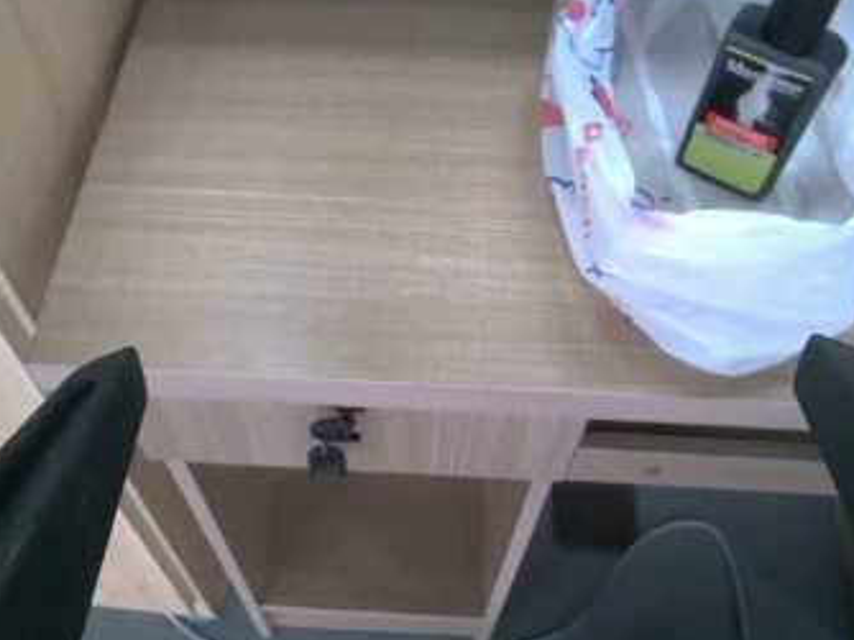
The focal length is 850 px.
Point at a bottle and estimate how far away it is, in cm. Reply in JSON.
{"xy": [778, 62], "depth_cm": 45.1}
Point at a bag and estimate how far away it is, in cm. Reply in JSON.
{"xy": [732, 275], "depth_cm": 40.7}
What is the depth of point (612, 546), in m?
1.162
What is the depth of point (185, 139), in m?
0.542
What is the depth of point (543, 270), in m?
0.495
